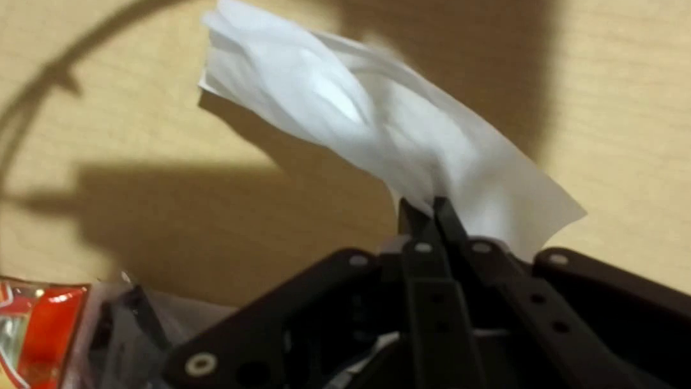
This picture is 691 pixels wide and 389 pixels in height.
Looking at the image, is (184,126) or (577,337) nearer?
(577,337)

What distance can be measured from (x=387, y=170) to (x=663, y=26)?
18.7 cm

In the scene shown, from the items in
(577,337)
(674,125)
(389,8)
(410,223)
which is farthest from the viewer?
(674,125)

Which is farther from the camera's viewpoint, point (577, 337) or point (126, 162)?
point (126, 162)

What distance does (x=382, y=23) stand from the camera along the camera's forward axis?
0.236 m

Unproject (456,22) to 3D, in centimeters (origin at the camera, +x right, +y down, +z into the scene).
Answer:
(5.7, -8.8, 23.8)

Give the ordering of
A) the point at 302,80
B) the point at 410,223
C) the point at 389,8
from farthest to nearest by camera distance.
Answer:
1. the point at 389,8
2. the point at 302,80
3. the point at 410,223

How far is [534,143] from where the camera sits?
25.3 centimetres

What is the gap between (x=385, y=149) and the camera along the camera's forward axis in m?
0.167

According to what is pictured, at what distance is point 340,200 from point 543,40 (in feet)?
0.442

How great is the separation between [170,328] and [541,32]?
251mm

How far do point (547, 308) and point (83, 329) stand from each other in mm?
240

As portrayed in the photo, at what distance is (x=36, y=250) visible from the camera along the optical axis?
0.248m

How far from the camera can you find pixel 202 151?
0.797ft

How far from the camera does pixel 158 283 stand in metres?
0.256

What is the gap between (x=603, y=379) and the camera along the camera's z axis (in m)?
0.074

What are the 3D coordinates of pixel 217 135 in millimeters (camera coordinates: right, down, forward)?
(-66, -31, 242)

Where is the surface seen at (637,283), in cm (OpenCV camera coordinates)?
(6.9, 2.1, 11.2)

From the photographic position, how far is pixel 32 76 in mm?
230

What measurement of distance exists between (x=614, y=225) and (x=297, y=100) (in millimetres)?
199

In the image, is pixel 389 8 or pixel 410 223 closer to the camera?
pixel 410 223

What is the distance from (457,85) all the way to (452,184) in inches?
3.83

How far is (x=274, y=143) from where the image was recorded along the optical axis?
0.802 ft
